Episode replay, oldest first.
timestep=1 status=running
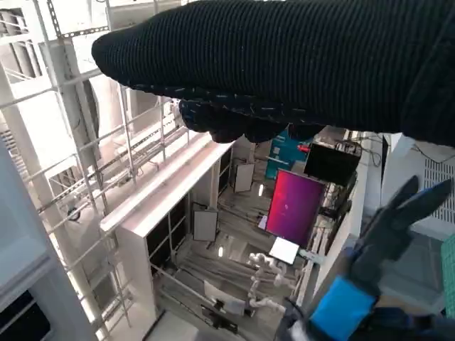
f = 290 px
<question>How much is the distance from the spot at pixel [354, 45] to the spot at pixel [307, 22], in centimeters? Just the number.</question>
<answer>1</answer>
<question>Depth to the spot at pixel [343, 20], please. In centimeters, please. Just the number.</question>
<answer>6</answer>
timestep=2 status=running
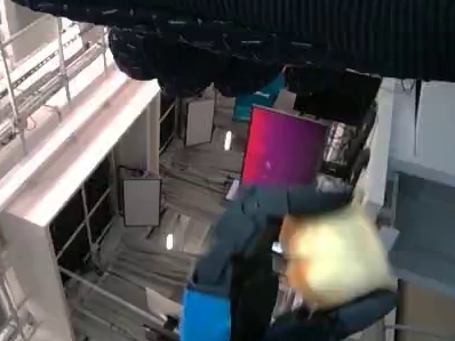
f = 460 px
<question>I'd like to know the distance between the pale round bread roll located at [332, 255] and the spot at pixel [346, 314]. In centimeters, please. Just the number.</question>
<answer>3</answer>
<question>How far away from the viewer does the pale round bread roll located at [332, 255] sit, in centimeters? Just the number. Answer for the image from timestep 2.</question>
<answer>24</answer>
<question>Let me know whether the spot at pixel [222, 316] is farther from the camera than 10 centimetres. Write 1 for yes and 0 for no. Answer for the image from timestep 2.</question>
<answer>1</answer>
